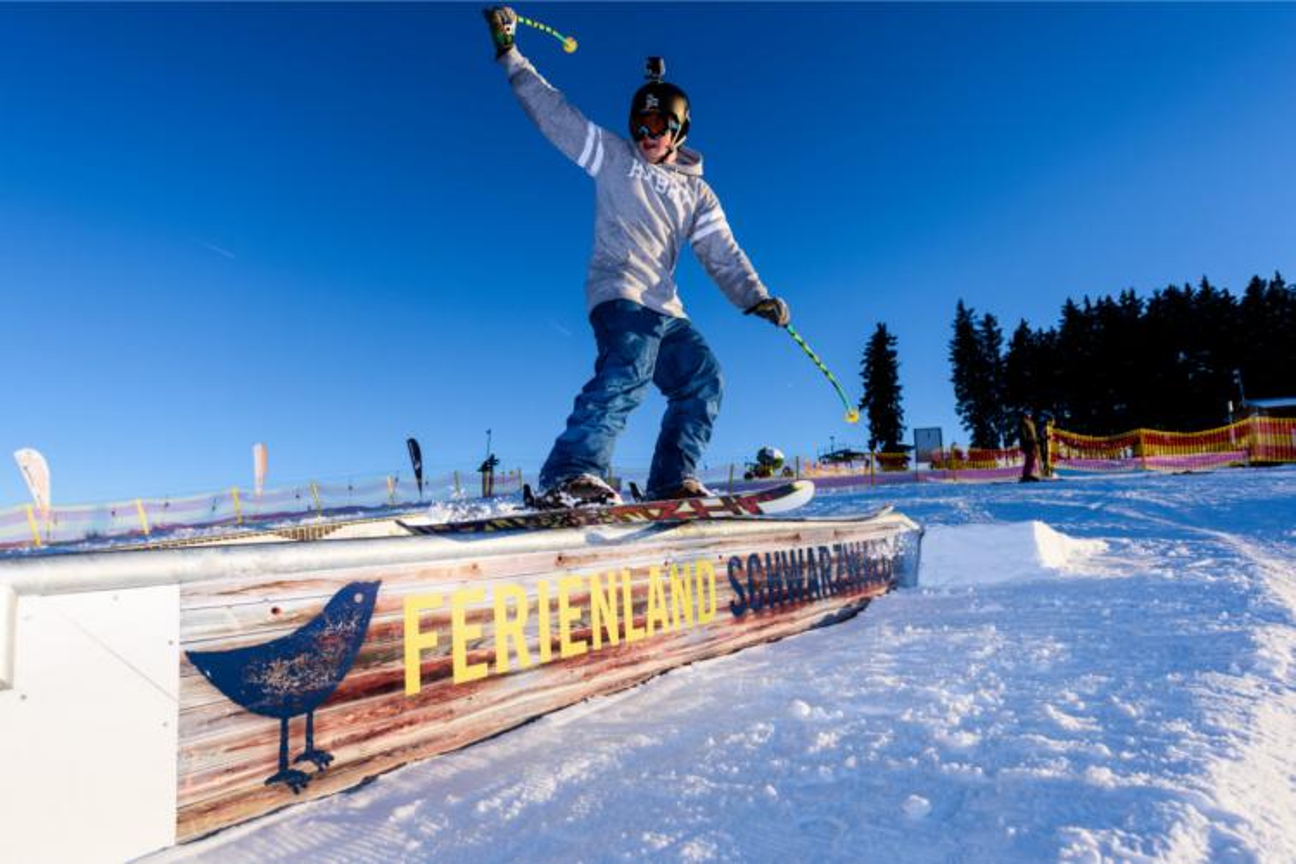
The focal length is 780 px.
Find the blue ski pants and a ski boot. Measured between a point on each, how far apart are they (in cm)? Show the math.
Blue ski pants: pixel (628, 386), depth ≈ 284.4 cm
Ski boot: pixel (578, 495), depth ≈ 267.8 cm
Difference in the image plane ≈ 42.0 cm
Depth difference = 284.4 - 267.8 = 16.6 cm
Straight-line distance = sqrt(difference in the image plane^2 + depth difference^2) = sqrt(42.0^2 + 16.6^2) = 45.2 cm
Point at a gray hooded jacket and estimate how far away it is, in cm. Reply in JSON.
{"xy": [638, 208], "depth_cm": 302.7}
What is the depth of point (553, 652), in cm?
191.0
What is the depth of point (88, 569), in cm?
127.6
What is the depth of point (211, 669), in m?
1.389
